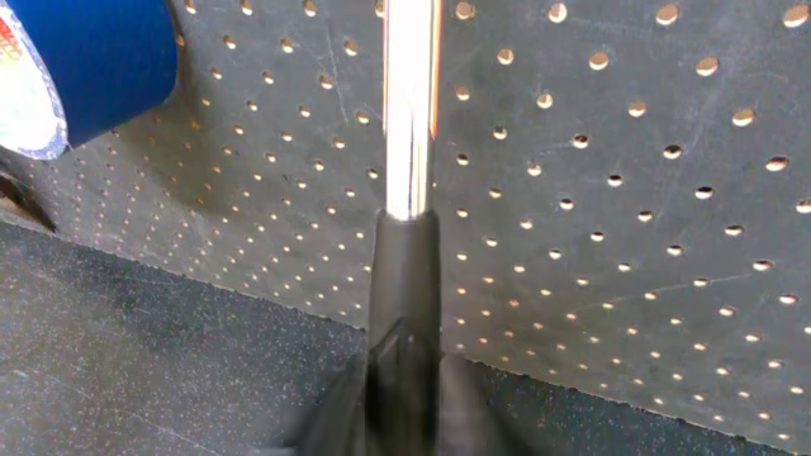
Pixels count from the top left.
[INFO] fingertips → the pegboard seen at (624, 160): 9.9 cm
